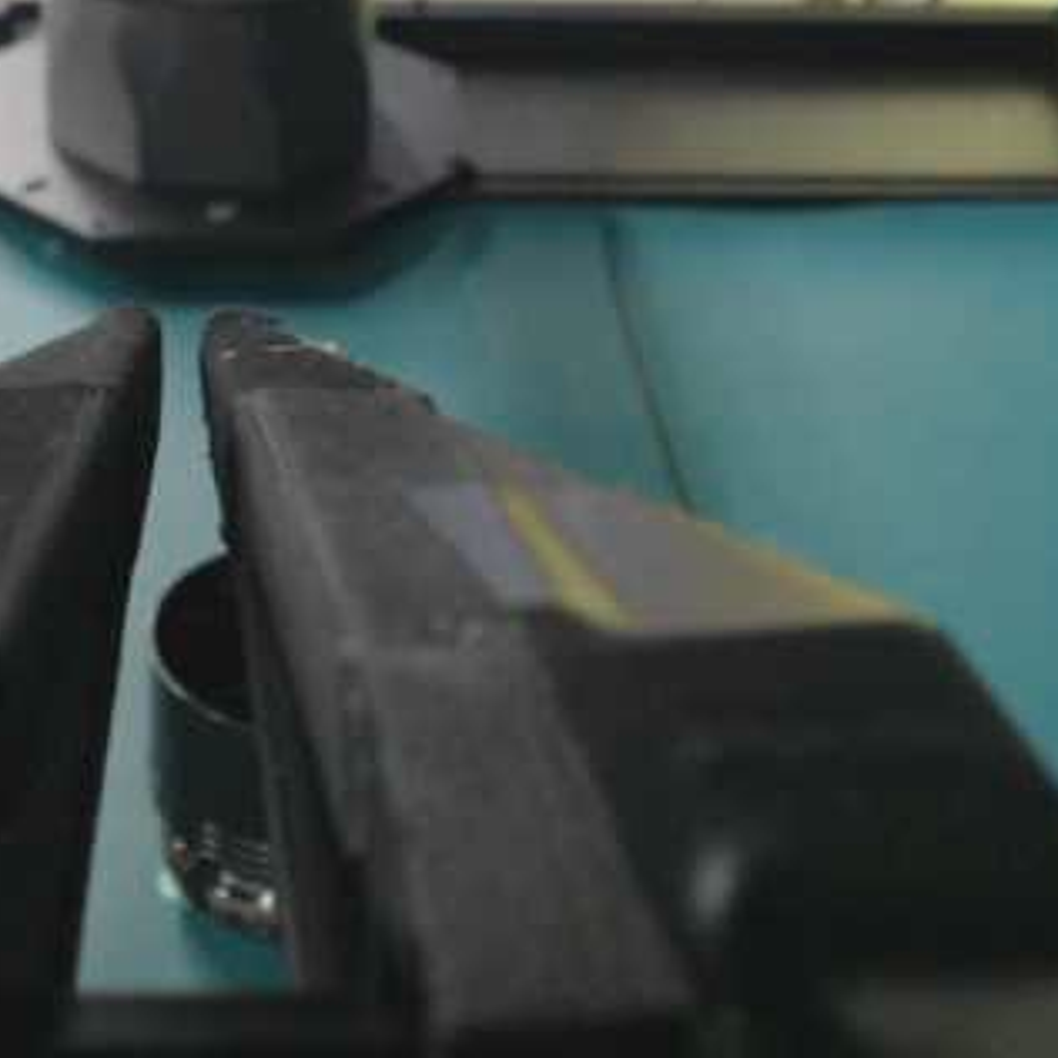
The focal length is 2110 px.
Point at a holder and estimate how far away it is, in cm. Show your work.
Position in the image: (225, 775)
Edges: (179, 575), (226, 920)
Size in the image = √((226 − 179)² + (920 − 575)²) = 348 px
Real size ≈ 8.1 cm
Distance from the camera = focal length × real size / size in the image = 2110 × 8.1 / 348 = 49.1 cm
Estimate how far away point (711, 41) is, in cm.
96.6
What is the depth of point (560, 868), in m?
0.057
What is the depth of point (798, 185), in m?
0.842
